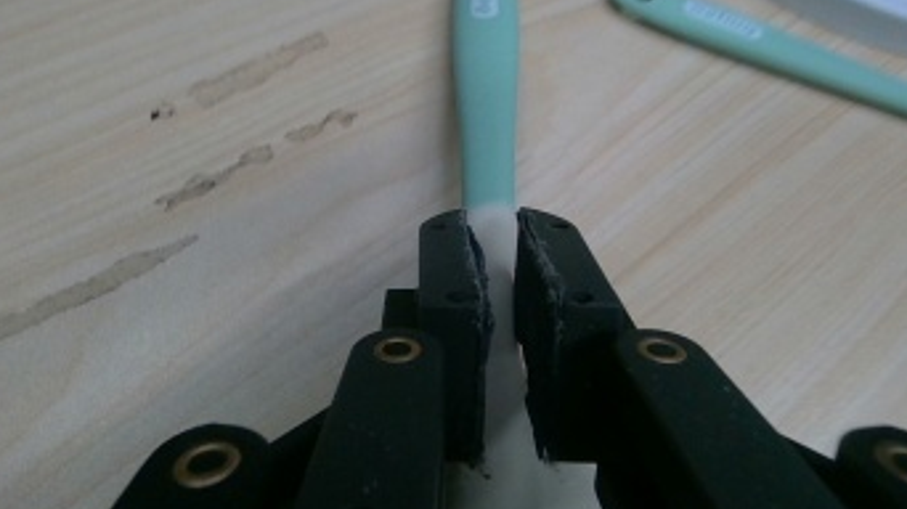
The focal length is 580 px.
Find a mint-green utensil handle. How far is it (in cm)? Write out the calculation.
Pixel: (483, 14)
Edge pixels: (454, 71), (515, 71)
Size in pixels = 515 - 454 = 61 px
Physical size ~ 1.6 cm
Distance = focal length * physical size / size in pixels = 580 * 1.6 / 61 = 15.2 cm
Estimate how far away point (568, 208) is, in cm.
14.6
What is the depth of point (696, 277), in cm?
14.2
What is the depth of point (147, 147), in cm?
14.0
